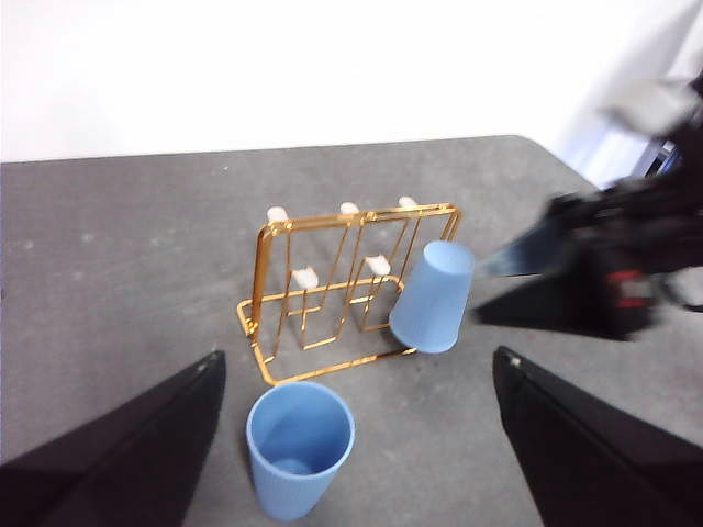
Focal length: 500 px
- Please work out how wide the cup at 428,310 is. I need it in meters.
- That'd be about 0.067 meters.
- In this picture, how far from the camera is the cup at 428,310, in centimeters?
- 53.9 centimeters or so.
